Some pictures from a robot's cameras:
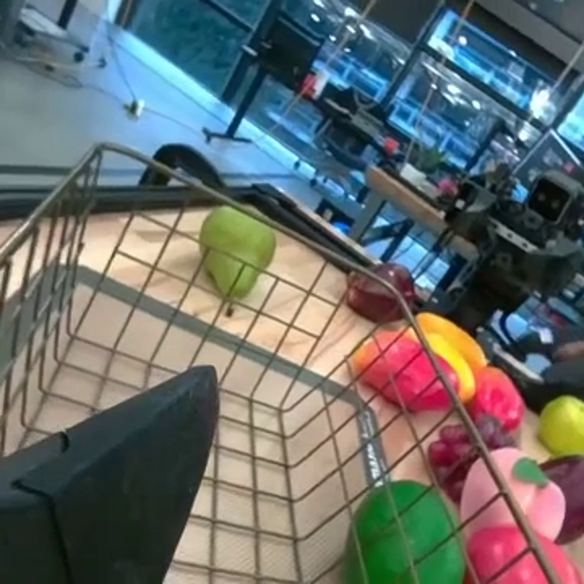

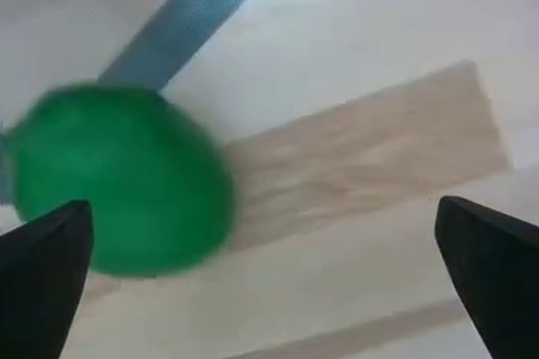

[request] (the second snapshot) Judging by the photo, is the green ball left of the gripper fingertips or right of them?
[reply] Left
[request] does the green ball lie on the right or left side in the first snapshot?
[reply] Right
